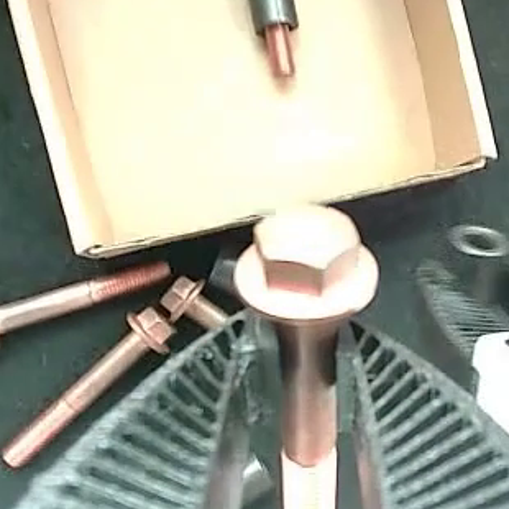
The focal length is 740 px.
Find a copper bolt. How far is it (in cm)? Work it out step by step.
Location: (186, 299)
Opposite edges: (172, 321), (204, 299)
Span in pixels = sqrt((204 - 172)**2 + (321 - 299)**2) = 39 px
True span ~ 1.4 cm
Distance from the camera = focal length * true span / span in pixels = 740 * 1.4 / 39 = 26.6 cm
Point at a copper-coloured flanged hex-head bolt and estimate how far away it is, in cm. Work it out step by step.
Location: (148, 330)
Opposite edges: (13, 467), (162, 319)
Span in pixels = sqrt((162 - 13)**2 + (467 - 319)**2) = 210 px
True span ~ 7.1 cm
Distance from the camera = focal length * true span / span in pixels = 740 * 7.1 / 210 = 25.0 cm
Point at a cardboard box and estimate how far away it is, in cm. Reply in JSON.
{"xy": [174, 135], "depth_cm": 27.5}
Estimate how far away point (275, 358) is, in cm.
12.1
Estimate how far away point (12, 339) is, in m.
0.270
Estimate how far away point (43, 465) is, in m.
0.269
